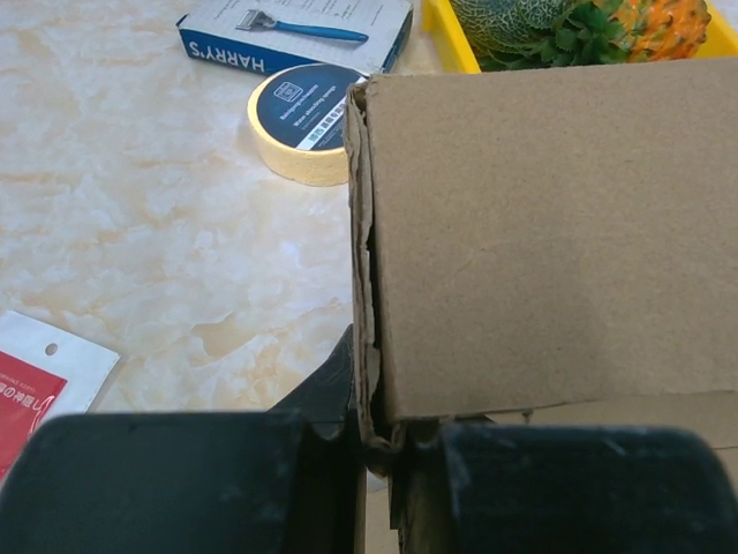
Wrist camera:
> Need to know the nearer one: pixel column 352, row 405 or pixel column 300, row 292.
pixel column 352, row 405
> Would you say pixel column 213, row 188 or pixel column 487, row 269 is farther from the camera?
pixel column 213, row 188
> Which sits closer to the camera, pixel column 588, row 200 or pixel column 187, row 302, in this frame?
pixel column 588, row 200
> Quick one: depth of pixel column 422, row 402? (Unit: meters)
0.063 meters
